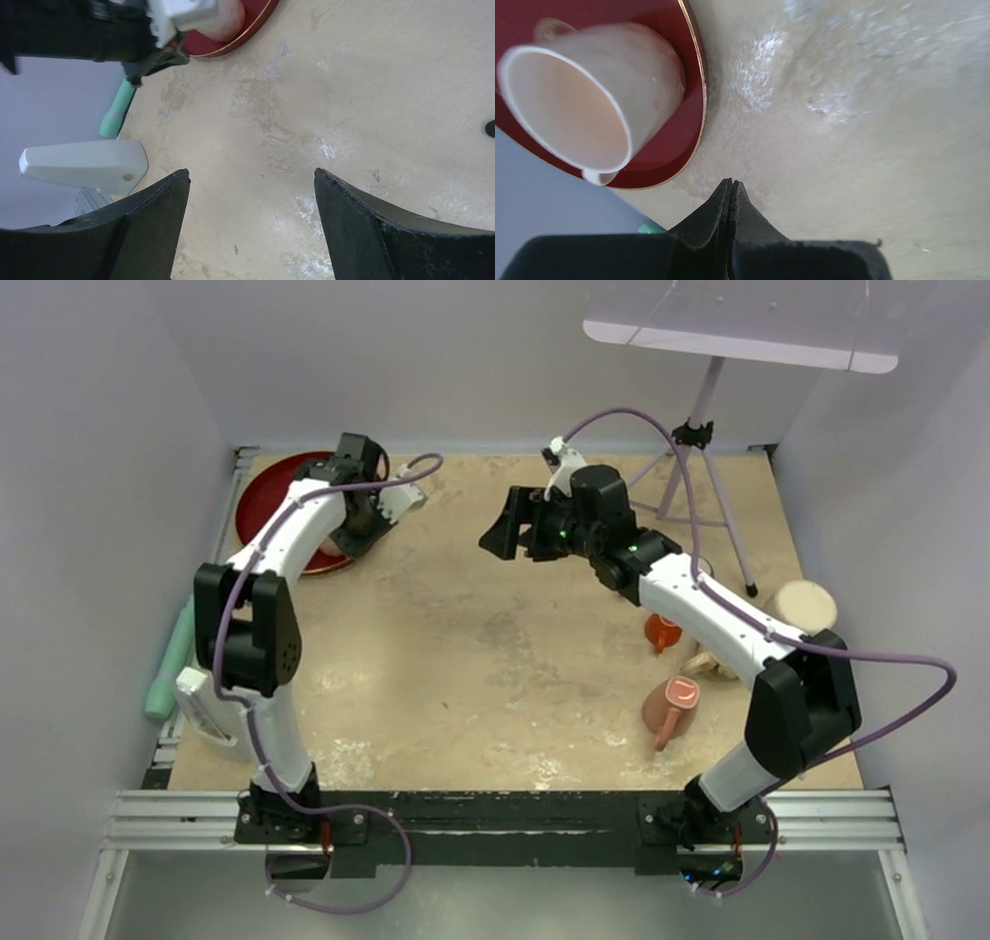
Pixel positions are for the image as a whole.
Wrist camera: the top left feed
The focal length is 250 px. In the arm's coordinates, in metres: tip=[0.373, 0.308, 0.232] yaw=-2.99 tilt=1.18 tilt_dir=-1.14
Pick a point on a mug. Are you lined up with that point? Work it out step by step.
Mug: at (228, 16)
Spot straight below the gripper: (343, 202)
Error right in the image ≈ -0.135 m
Error up in the image ≈ 0.298 m
Image right, in the arm's axes = (cos(yaw), sin(yaw)) = (cos(-2.99), sin(-2.99)) = (-0.989, -0.151)
Image up, in the arm's axes = (-sin(yaw), cos(yaw)) = (0.151, -0.989)
Move = error right × image right + error up × image up = -0.135 × (-0.989, -0.151) + 0.298 × (0.151, -0.989) = (0.179, -0.274) m
Goal = tip + move = (0.373, 0.308) + (0.179, -0.274) = (0.552, 0.034) m
Distance to move = √(0.179² + (-0.274)²) = 0.327 m
Lined up (within 0.02 m)? 0.327 ≥ 0.02, so no
